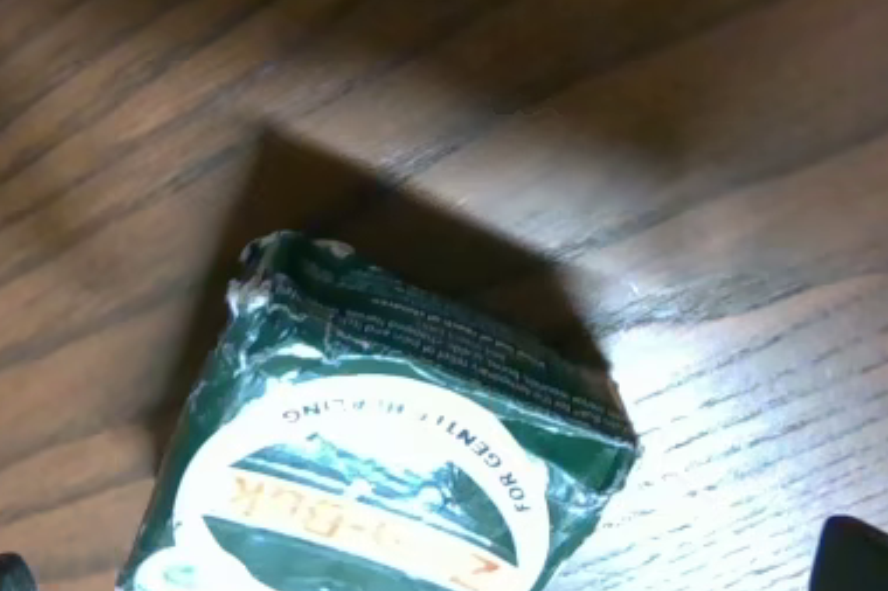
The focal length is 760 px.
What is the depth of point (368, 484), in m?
0.108
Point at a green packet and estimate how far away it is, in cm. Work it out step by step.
Pixel: (400, 456)
Opposite edges: (187, 406), (568, 553)
Size in pixels = sqrt((568 - 187)^2 + (553 - 406)^2) = 408 px
Actual size: about 6.0 cm
Distance = focal length * actual size / size in pixels = 760 * 6.0 / 408 = 11.2 cm
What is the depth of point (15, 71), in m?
0.112
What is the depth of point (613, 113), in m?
0.112
